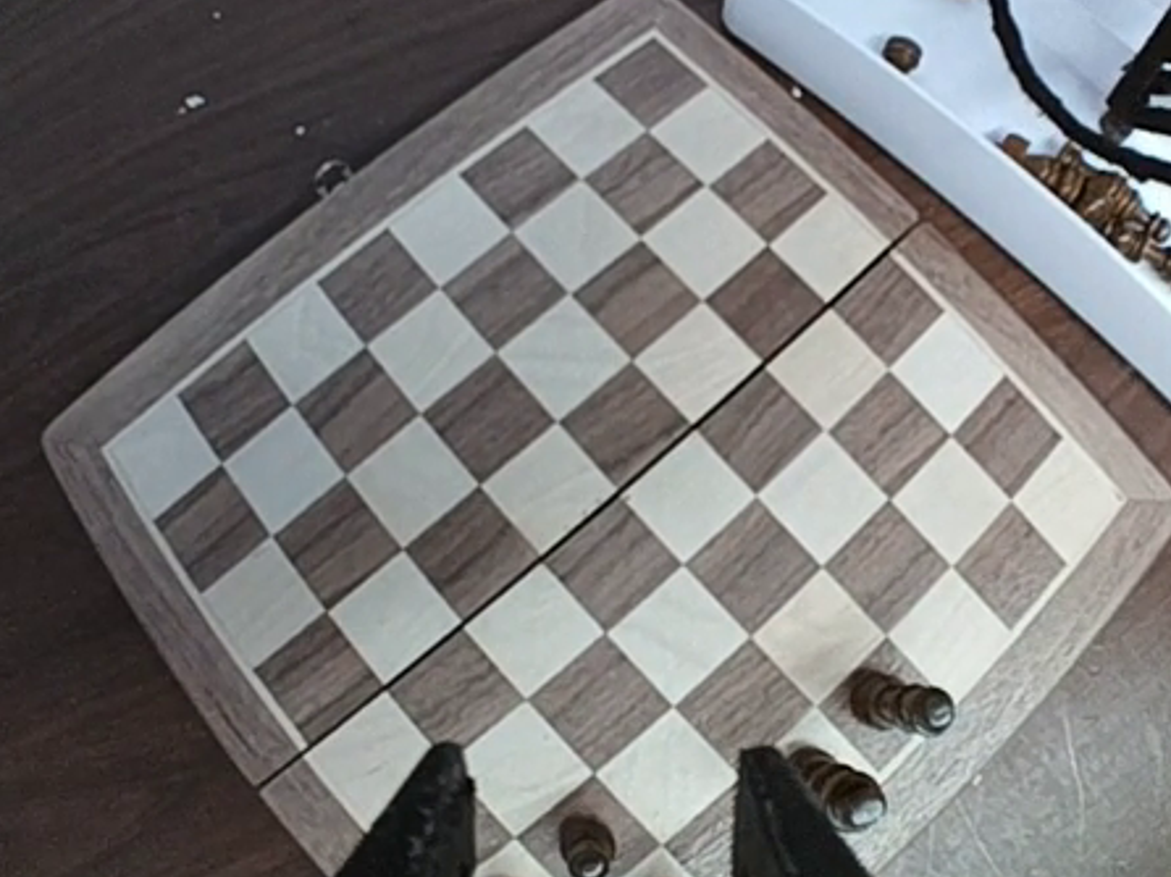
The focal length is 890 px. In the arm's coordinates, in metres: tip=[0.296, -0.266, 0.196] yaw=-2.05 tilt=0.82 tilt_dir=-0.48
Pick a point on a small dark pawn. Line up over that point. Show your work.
Small dark pawn: pixel (586, 841)
Where the gripper would land: (602, 720)
Gap right in the picture ≈ -0.004 m
Gap up in the picture ≈ -0.035 m
Picture right, in the arm's axes = (cos(yaw), sin(yaw)) = (cos(-2.05), sin(-2.05)) = (-0.461, -0.887)
Picture up, in the arm's axes = (-sin(yaw), cos(yaw)) = (0.887, -0.461)
Move = gap right × picture right + gap up × picture up = -0.004 × (-0.461, -0.887) + (-0.035) × (0.887, -0.461) = (-0.029, 0.020) m
Goal = tip + move = (0.296, -0.266) + (-0.029, 0.020) = (0.267, -0.246) m
Distance to move = √((-0.029)² + 0.020²) = 0.035 m
Lined up already (within 0.02 m)? 0.035 ≥ 0.02, so no
